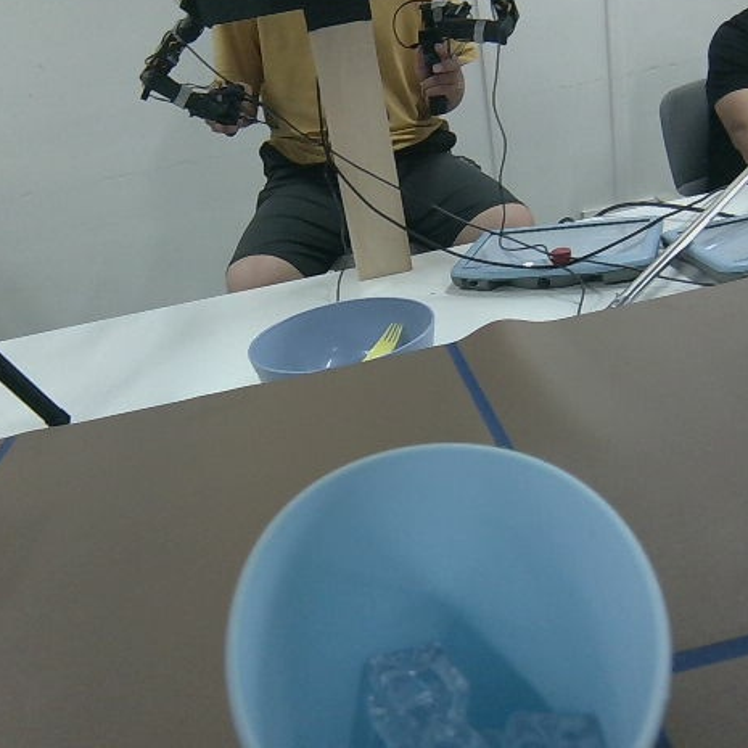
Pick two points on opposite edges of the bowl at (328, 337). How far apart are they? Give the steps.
Physical size ≈ 19.7 cm
Edges: (248, 355), (431, 313)
Size in pixels = sqrt((431 - 248)^2 + (355 - 313)^2) = 188 px
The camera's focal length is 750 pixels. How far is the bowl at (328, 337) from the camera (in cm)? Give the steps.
Depth = focal length * physical size / size in pixels = 750 * 19.7 / 188 = 78.6 cm
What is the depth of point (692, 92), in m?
1.855
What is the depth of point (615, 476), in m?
0.451
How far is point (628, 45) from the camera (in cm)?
245.5
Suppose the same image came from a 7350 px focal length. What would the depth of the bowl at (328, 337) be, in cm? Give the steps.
Depth = focal length * physical size / size in pixels = 7350 * 19.7 / 188 = 770.2 cm
